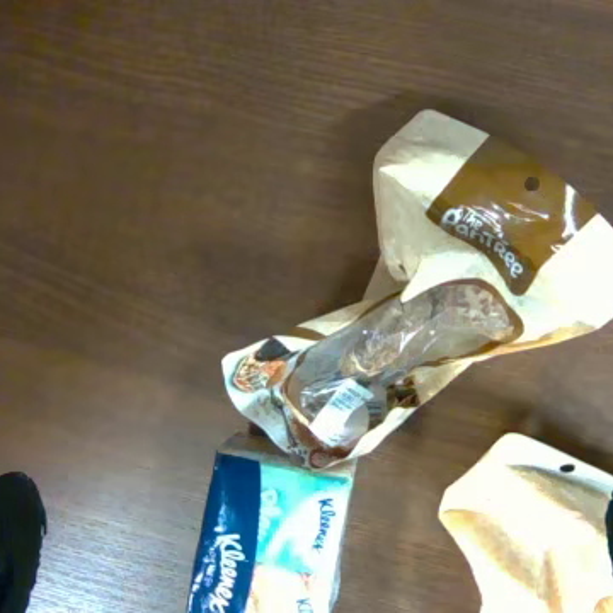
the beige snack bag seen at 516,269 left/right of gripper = right
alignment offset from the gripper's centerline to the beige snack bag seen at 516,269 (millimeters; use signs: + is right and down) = [93, 39]
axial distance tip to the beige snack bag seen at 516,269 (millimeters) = 201
